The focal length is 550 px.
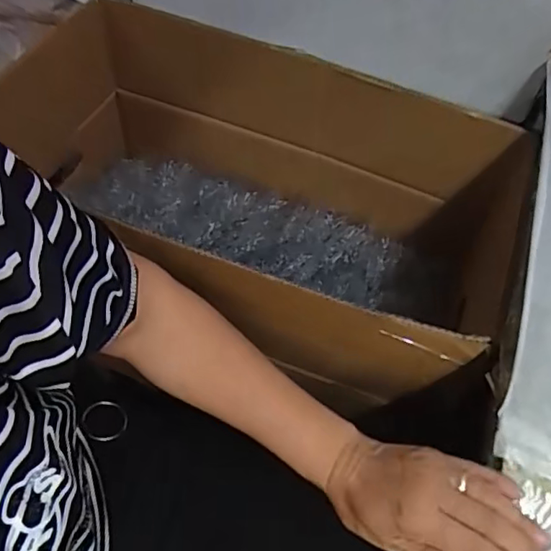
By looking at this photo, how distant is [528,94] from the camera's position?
28.94 inches

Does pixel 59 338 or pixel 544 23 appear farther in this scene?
pixel 544 23

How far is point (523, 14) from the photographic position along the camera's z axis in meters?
0.665

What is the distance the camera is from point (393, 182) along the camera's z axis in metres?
0.803

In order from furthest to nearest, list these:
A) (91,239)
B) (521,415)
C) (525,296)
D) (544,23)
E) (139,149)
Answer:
(139,149) > (544,23) > (525,296) > (521,415) > (91,239)

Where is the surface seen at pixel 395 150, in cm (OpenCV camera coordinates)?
(16.9, -17.7, 75.7)

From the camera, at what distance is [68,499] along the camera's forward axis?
1.066ft

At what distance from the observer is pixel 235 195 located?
885mm

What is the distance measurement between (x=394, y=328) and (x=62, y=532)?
0.304 metres

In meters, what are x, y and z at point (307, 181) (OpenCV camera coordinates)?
(0.051, -0.149, 0.856)

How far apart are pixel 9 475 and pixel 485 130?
63.6 cm

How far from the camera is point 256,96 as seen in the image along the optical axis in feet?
2.423

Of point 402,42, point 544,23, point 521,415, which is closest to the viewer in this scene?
point 521,415

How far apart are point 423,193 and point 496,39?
0.743 feet

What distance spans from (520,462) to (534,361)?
88 millimetres

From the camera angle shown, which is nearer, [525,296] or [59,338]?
[59,338]

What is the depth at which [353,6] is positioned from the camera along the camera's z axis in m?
0.734

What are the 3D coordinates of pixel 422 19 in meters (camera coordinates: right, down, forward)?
(0.206, -0.359, 0.746)

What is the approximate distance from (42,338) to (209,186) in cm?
64.8

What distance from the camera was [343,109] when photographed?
28.25 inches

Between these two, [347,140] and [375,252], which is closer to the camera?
[347,140]

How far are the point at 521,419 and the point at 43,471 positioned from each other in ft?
1.087

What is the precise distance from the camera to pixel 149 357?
43.8cm
